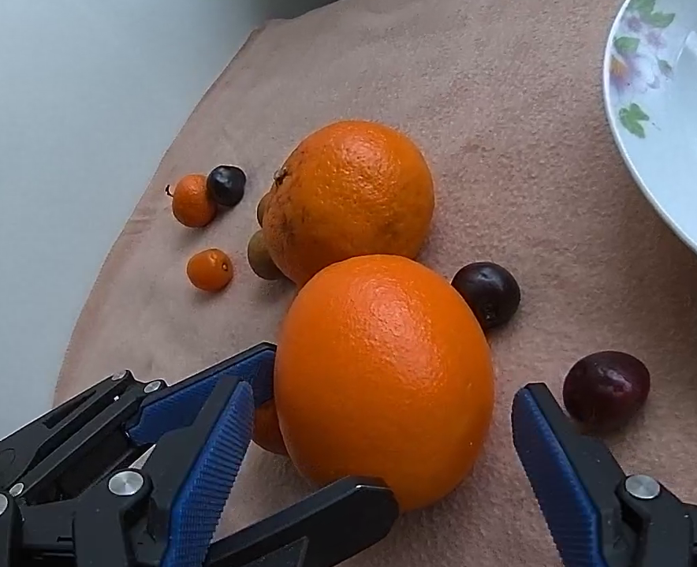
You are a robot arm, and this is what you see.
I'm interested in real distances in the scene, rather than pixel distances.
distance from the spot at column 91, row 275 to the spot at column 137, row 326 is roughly 107 mm
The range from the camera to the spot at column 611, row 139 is 158 mm.
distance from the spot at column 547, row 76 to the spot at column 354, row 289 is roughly 143 mm
